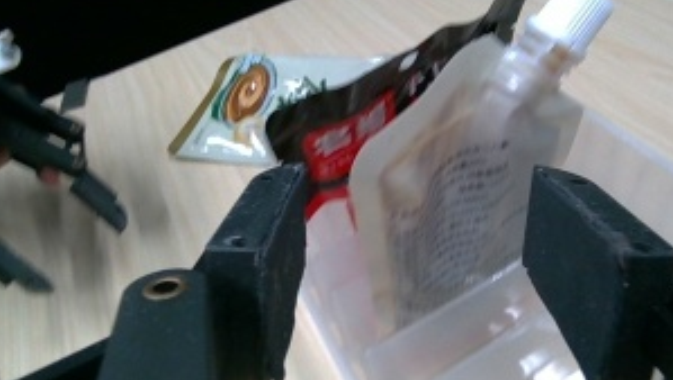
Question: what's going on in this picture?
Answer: a black gripper is held over a clear plastic bin with pouches standing in it, while another packet lies on the light wooden table and a second gripper shows at the left.

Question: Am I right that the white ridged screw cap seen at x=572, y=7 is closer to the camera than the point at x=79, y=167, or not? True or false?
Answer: true

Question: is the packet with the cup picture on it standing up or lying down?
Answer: it's lying down on the table.

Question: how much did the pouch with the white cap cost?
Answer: can't tell from the photo

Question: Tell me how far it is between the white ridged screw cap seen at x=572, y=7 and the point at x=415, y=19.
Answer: 13.1 in

